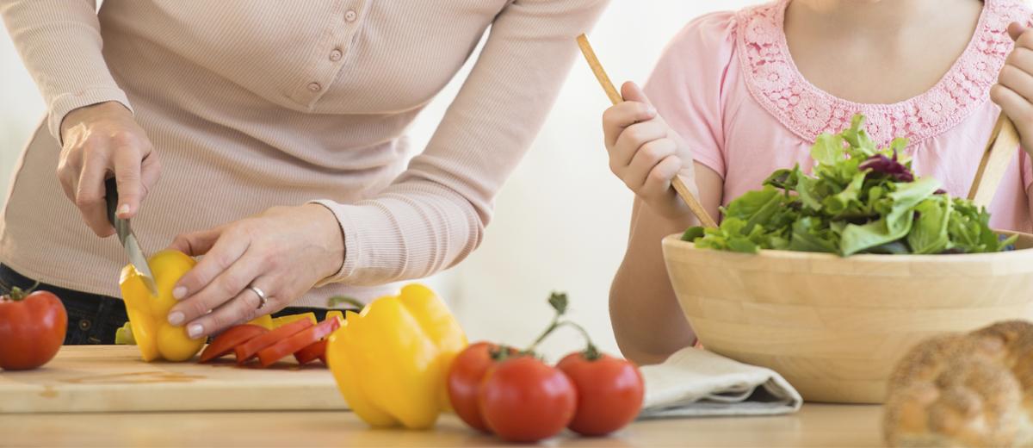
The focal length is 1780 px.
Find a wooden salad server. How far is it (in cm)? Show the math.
Pixel: (616, 98)
Endpoints: (578, 36), (709, 227)
Size in the image = sqrt((709 - 578)**2 + (227 - 36)**2) = 232 px
Actual size ~ 20.3 cm
Depth = focal length * actual size / size in the image = 1780 * 20.3 / 232 = 155.8 cm
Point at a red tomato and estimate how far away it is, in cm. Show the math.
Pixel: (527, 400)
Endpoints: (479, 395), (577, 405)
Size in the image = sqrt((577 - 479)**2 + (405 - 395)**2) = 99 px
Actual size ~ 6.7 cm
Depth = focal length * actual size / size in the image = 1780 * 6.7 / 99 = 120.5 cm
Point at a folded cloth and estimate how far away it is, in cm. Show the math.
Pixel: (713, 388)
Endpoints: (646, 384), (797, 392)
Size in the image = sqrt((797 - 646)**2 + (392 - 384)**2) = 151 px
Actual size ~ 11.4 cm
Depth = focal length * actual size / size in the image = 1780 * 11.4 / 151 = 134.4 cm
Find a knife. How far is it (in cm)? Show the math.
Pixel: (127, 236)
Endpoints: (104, 181), (154, 295)
Size in the image = sqrt((154 - 104)**2 + (295 - 181)**2) = 124 px
Actual size ~ 11.0 cm
Depth = focal length * actual size / size in the image = 1780 * 11.0 / 124 = 157.9 cm
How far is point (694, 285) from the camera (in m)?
1.397
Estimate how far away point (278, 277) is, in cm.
161.7
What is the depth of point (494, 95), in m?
1.799
